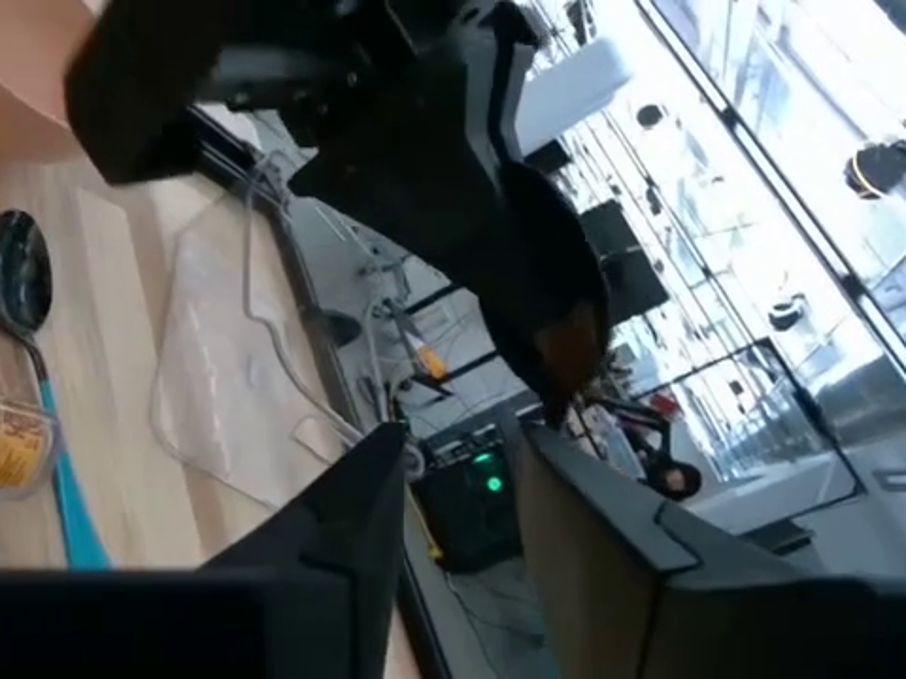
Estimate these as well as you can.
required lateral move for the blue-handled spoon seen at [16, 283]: left
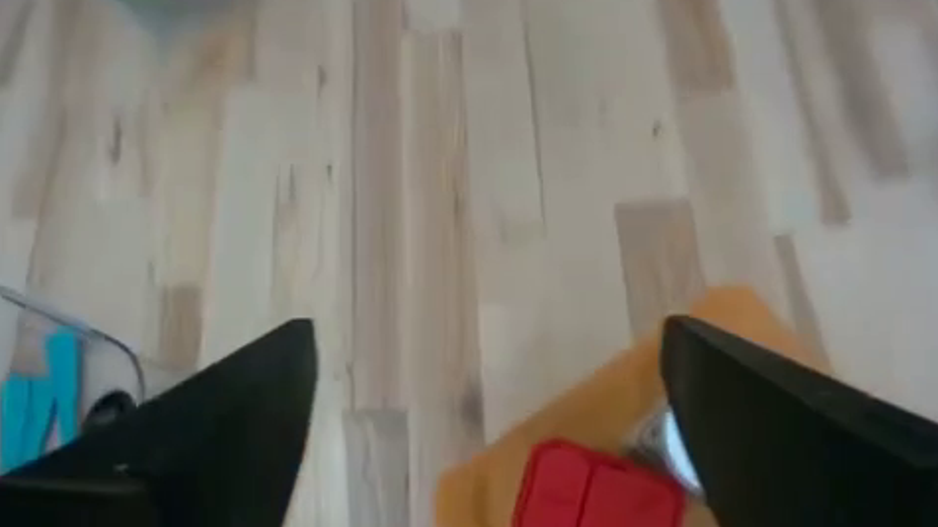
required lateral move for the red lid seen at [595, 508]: right
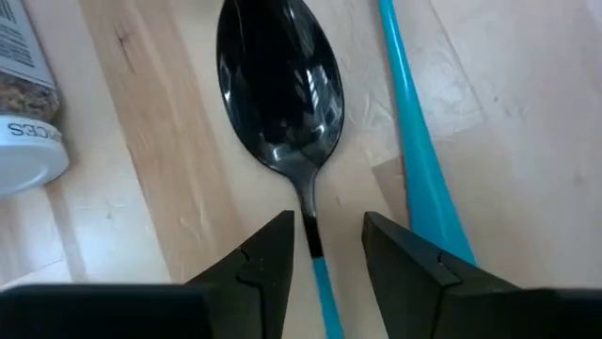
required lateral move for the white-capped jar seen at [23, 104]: left
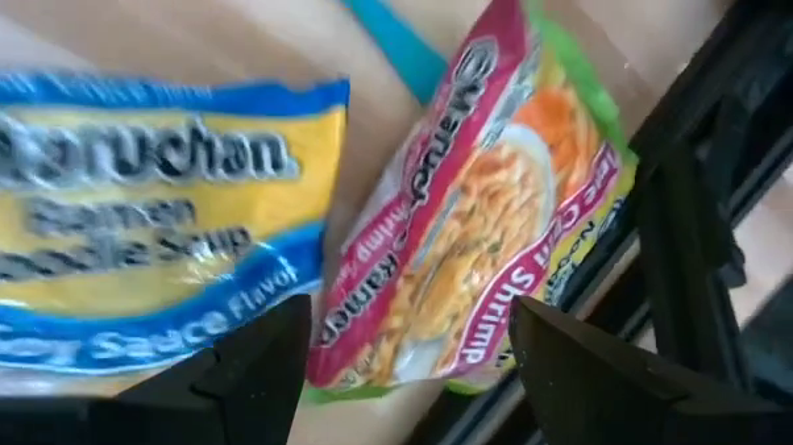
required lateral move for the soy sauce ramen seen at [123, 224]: left
